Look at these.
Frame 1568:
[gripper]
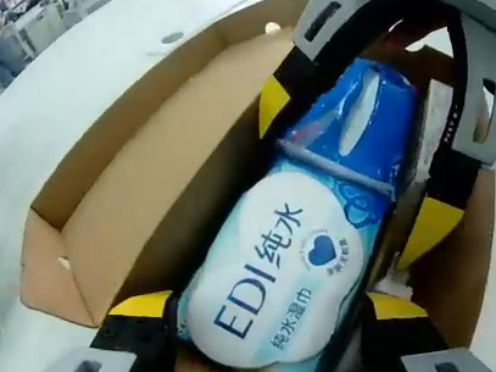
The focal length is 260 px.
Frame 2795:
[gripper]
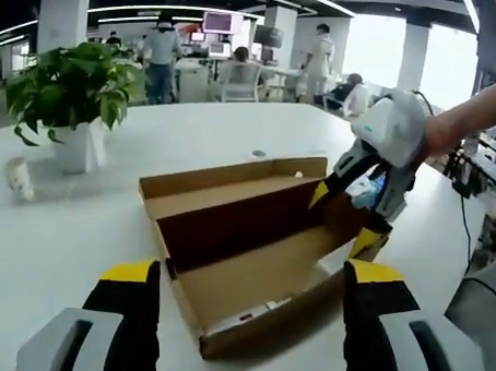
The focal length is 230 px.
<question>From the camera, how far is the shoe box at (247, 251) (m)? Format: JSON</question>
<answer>{"answer_m": 0.347}</answer>
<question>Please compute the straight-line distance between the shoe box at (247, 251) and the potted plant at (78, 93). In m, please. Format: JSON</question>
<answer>{"answer_m": 0.431}</answer>
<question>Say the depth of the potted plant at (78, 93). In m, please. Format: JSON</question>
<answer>{"answer_m": 0.336}</answer>
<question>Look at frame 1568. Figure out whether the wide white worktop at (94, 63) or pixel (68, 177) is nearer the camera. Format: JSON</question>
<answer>{"answer": "pixel (68, 177)"}</answer>
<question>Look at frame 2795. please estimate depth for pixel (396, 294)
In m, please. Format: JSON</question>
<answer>{"answer_m": 0.070}</answer>
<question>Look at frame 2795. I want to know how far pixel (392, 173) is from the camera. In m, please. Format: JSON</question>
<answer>{"answer_m": 0.233}</answer>
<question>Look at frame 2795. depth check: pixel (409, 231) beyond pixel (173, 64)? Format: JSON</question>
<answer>{"answer": false}</answer>
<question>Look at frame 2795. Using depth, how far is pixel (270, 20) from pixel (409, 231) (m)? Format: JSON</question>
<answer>{"answer_m": 6.946}</answer>
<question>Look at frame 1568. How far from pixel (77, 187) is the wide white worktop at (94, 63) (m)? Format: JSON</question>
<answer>{"answer_m": 0.328}</answer>
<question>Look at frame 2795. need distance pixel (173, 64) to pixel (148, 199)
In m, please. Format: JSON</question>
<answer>{"answer_m": 2.653}</answer>
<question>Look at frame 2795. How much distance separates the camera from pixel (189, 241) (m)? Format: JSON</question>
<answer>{"answer_m": 0.298}</answer>
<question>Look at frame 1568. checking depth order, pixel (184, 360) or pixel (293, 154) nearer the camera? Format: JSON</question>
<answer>{"answer": "pixel (184, 360)"}</answer>
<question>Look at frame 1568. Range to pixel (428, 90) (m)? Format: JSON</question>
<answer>{"answer_m": 0.177}</answer>
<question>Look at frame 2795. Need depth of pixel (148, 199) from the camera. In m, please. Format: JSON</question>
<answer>{"answer_m": 0.388}</answer>
